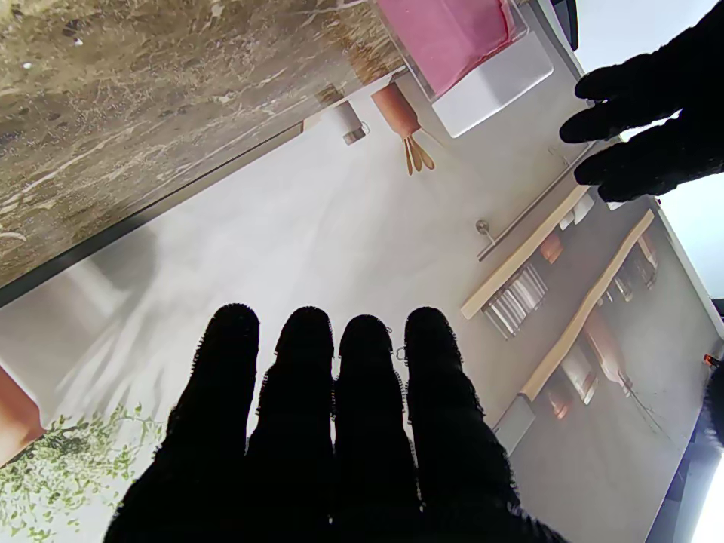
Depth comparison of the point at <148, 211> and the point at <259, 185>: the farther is the point at <259, 185>.
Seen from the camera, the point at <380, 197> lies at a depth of 75 cm.
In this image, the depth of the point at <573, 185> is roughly 99 cm.
